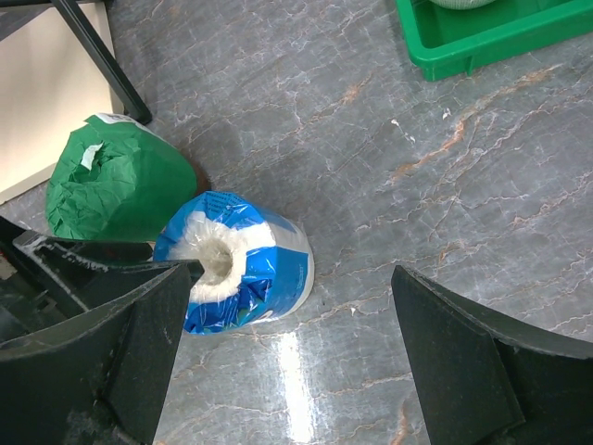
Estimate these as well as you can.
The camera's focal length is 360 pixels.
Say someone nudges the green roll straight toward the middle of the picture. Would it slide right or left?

right

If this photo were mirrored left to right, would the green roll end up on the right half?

yes

